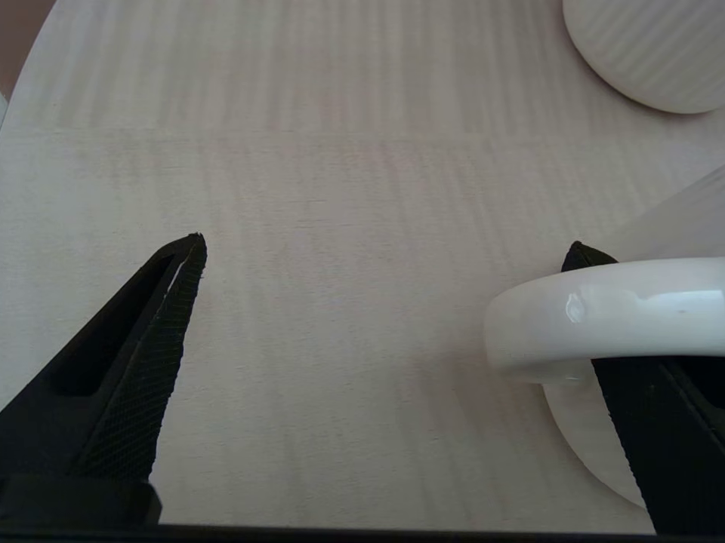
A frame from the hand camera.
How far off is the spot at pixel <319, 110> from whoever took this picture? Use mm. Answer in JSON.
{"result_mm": 178}
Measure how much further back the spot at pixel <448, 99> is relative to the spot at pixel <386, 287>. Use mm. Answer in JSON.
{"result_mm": 32}
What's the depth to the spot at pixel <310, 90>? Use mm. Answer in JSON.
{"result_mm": 181}
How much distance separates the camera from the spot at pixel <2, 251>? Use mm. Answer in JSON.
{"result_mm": 137}
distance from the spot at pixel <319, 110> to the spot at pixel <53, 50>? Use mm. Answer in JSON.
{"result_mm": 93}
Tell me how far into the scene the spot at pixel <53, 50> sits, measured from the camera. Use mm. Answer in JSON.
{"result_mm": 164}
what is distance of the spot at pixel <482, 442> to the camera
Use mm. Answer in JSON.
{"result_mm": 150}
